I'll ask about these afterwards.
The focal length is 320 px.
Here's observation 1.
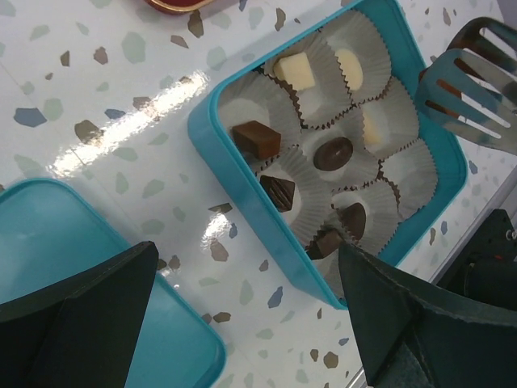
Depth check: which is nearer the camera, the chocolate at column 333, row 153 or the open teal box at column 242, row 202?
open teal box
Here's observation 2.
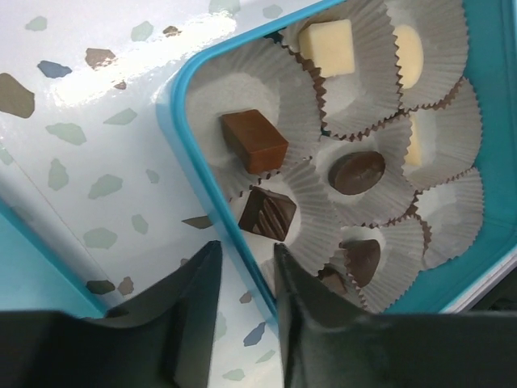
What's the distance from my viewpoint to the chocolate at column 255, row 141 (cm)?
14.8
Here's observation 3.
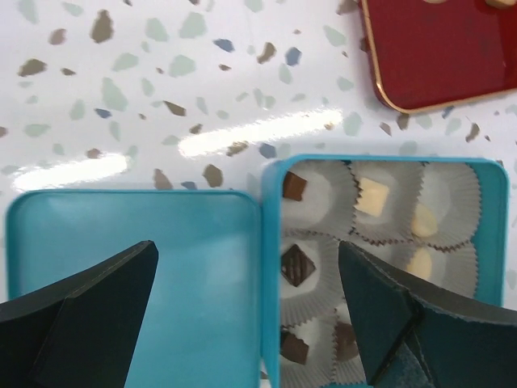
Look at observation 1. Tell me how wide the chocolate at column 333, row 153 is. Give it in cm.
2.5
